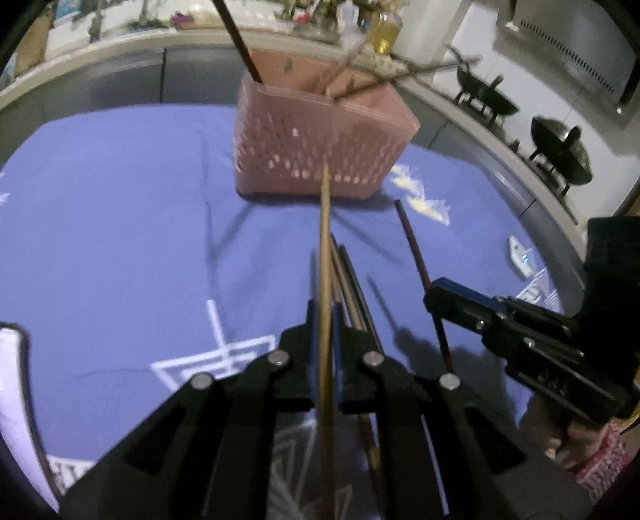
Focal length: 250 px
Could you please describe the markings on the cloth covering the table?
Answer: The cloth has white geometric line designs, including triangle shapes.
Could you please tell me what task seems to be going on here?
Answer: The gripper seems to be picking up thin sticks, perhaps to place them in the container on the table.
Tell me the distance between the camera and the pink perforated basket located at x=320, y=140. [m] Round it.
Answer: 0.19 m
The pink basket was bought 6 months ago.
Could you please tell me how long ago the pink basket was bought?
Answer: 6 months ago
Please report the distance between the lens and the blue cloth located at x=119, y=220. [m] Round it.
Answer: 0.15 m
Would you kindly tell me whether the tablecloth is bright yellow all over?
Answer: No, the tablecloth is mostly bluish purple.
Do you think point x=391, y=288 or point x=157, y=380 is closer to the camera?
Answer: point x=157, y=380
